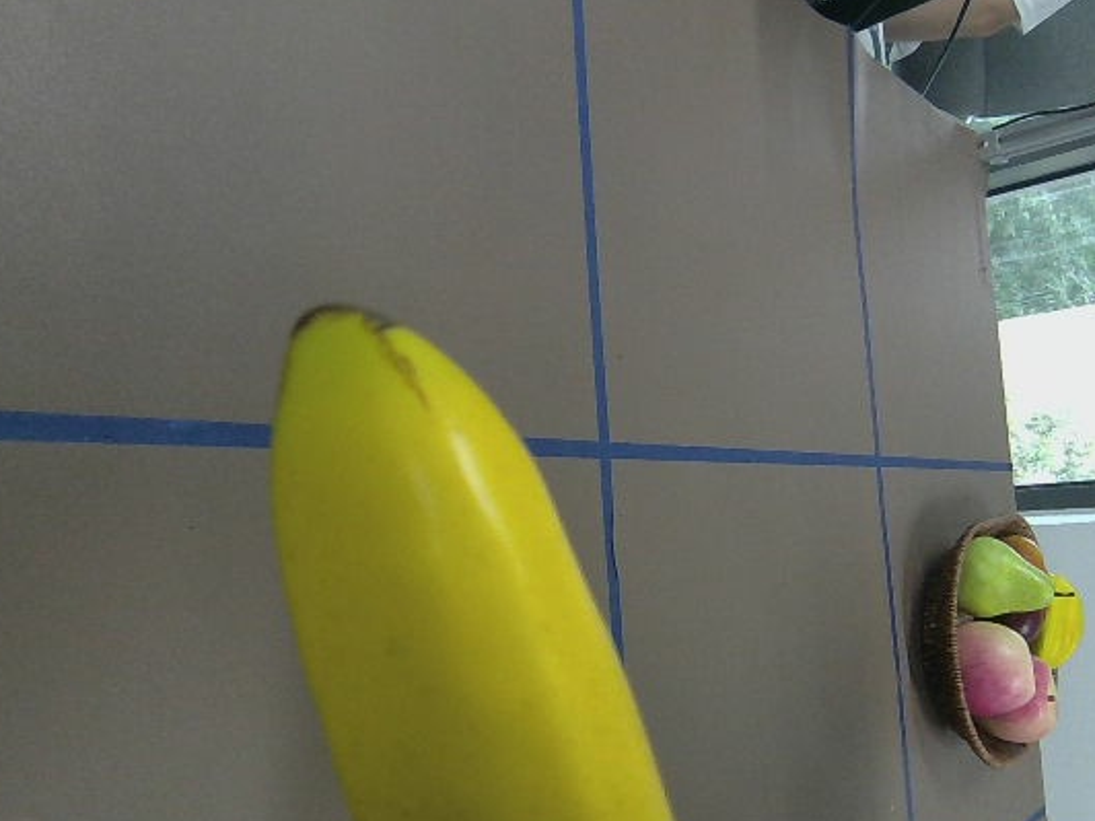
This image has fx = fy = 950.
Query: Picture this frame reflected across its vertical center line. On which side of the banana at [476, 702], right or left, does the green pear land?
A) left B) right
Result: A
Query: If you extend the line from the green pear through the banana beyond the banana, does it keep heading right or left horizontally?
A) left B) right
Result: A
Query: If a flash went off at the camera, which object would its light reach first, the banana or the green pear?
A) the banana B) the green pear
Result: A
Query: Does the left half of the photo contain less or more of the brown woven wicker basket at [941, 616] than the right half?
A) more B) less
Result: B
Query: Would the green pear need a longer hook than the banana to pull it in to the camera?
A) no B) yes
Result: B
